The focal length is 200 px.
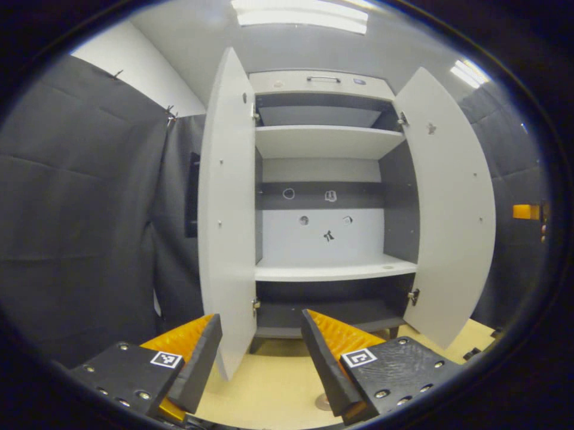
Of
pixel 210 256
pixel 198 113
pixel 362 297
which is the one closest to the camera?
pixel 210 256

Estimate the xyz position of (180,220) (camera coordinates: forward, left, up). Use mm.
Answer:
(940, 588, -35)

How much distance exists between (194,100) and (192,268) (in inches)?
101.53

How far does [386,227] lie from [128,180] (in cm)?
127.3

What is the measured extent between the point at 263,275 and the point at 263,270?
52 millimetres

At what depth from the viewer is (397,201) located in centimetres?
63.0

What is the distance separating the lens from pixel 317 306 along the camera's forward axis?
0.653 meters

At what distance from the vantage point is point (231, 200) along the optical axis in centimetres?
31.9

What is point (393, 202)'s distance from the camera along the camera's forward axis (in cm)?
67.1

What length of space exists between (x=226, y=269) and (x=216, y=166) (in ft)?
0.600

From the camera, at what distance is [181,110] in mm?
1725

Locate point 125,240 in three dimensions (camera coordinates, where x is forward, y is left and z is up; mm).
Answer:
(690, 794, -147)

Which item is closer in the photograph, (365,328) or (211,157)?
(211,157)

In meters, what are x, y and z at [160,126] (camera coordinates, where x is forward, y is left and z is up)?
(0.968, 0.839, 0.705)

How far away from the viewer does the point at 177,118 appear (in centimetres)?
106.9

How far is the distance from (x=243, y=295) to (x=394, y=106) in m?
0.806

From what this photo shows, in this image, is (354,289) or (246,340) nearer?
(246,340)

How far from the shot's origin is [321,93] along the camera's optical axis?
20.36 inches

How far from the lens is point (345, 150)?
26.98 inches

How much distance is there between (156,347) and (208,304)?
169mm

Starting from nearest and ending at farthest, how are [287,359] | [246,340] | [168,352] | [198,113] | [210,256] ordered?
[168,352]
[210,256]
[246,340]
[287,359]
[198,113]

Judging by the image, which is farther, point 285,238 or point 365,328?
point 285,238

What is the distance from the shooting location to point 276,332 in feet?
1.543
